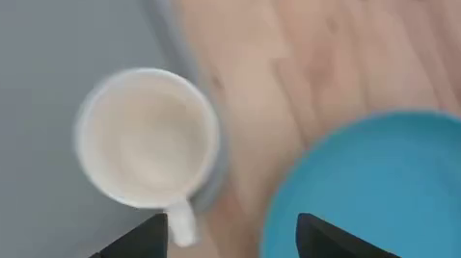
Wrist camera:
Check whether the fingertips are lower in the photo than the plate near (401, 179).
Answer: Yes.
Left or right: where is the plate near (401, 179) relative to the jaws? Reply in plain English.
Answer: My answer: right.
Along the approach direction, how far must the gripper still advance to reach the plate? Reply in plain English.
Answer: 18 centimeters ahead.
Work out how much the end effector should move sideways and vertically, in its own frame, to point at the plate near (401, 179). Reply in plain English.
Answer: It's 18 centimeters right and 6 centimeters down.
